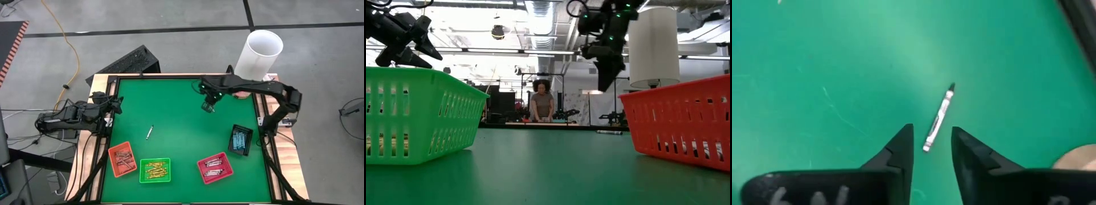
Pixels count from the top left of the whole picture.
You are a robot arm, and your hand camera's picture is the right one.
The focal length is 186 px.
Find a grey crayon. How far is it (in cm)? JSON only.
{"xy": [939, 119], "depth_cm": 21.4}
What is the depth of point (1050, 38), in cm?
20.8
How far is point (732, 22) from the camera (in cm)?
21.4
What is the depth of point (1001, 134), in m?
0.212
